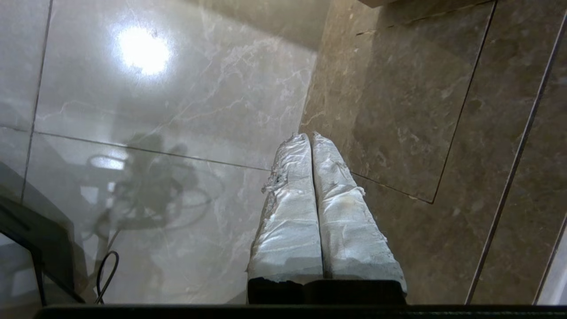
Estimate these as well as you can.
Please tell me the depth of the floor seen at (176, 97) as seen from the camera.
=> ~25.9 inches
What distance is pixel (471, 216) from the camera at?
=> ~14.6 inches
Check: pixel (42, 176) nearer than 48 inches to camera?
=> Yes
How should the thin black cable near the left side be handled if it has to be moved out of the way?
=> Lift it gently by its loop and avoid pulling hard, since its ends may be attached to something.
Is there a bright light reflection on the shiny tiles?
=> Yes, a bright white spot of light is reflected on the tiles.
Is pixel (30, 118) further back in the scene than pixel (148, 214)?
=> No
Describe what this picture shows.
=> A gripper with two silvery, wrapped fingers points over a glossy tiled surface that is pale grey on the left and brown on the right, with a black cable and a dark object at the lower left.
